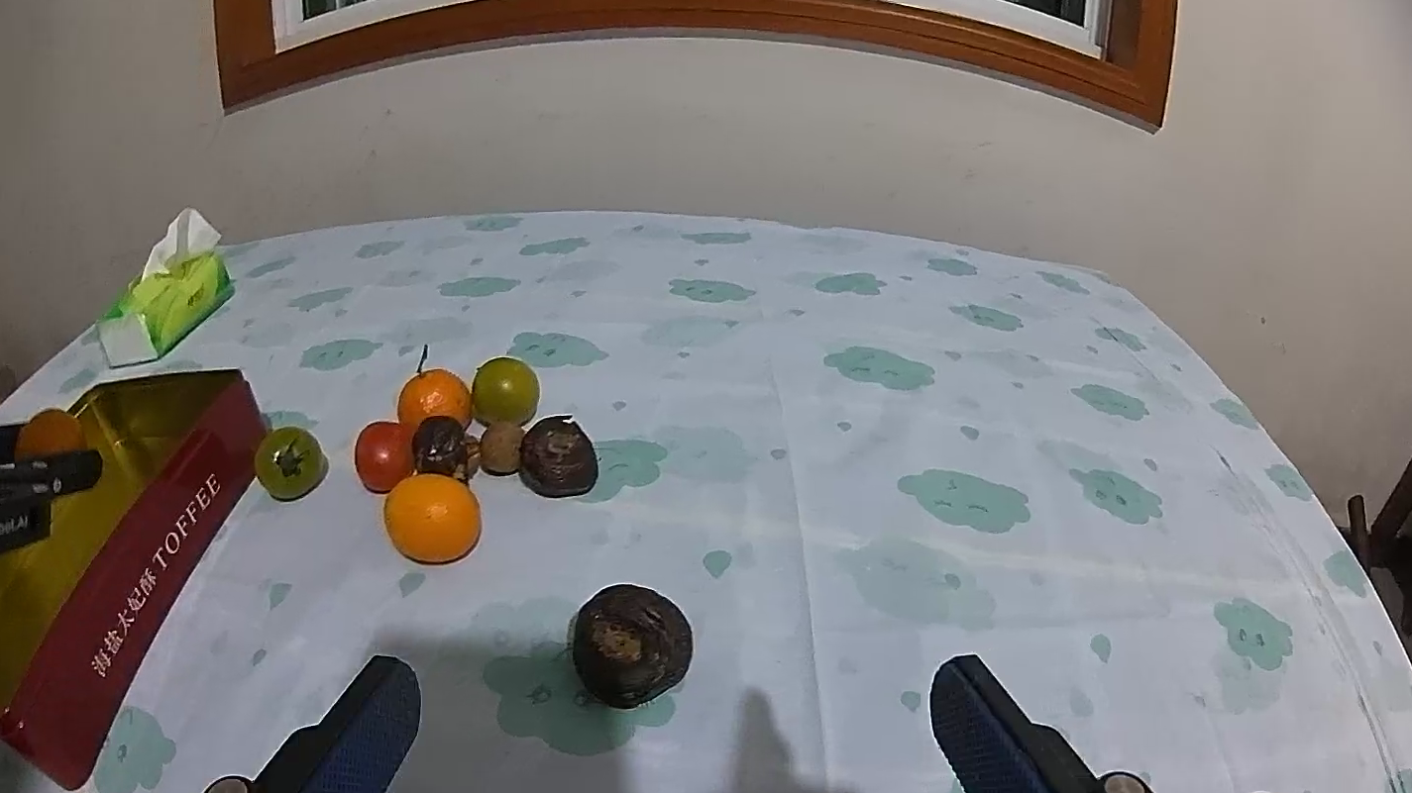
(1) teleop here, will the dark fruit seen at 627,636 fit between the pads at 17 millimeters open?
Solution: no
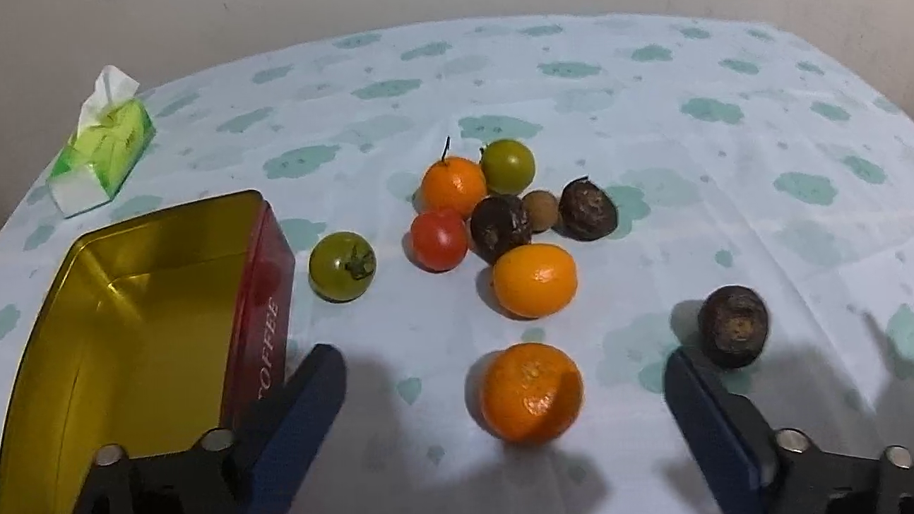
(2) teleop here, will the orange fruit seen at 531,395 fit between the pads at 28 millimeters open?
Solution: no
